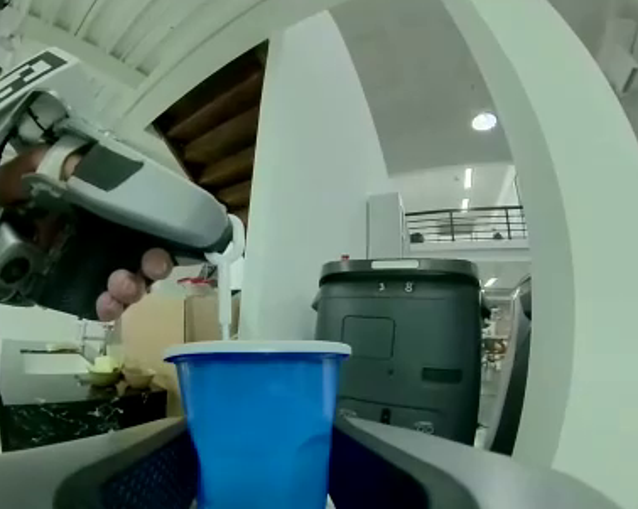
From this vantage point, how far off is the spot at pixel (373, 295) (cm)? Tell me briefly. 79.3 cm or so.
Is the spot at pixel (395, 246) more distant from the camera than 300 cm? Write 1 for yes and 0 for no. 0
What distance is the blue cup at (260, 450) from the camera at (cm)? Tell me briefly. Around 6.4 cm.
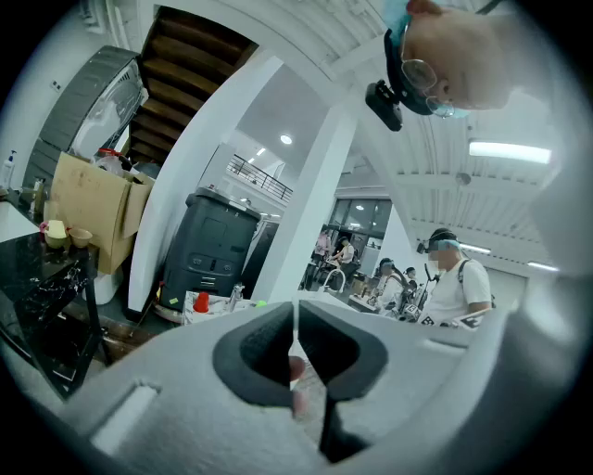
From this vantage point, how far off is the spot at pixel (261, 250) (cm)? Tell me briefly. 141.2 cm or so.
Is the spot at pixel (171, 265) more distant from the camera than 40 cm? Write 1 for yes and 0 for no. 1
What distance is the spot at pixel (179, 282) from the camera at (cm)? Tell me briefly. Around 78.8 cm.
